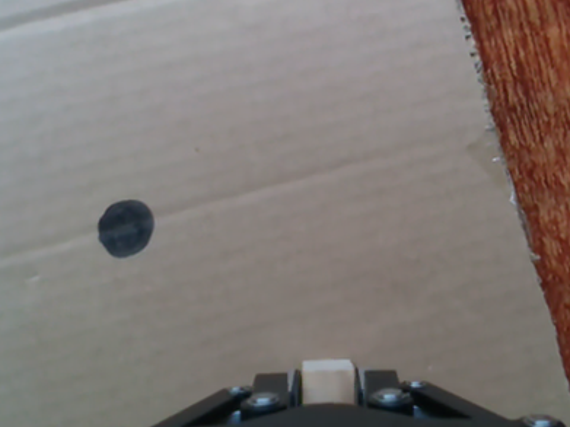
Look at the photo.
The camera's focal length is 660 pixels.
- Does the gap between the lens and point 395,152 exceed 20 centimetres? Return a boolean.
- true
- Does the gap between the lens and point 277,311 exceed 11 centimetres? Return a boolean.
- true
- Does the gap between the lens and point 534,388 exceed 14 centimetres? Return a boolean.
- true
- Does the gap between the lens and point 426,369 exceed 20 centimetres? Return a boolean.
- true
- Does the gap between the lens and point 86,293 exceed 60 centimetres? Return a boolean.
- false
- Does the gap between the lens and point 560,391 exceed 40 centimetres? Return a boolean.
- false
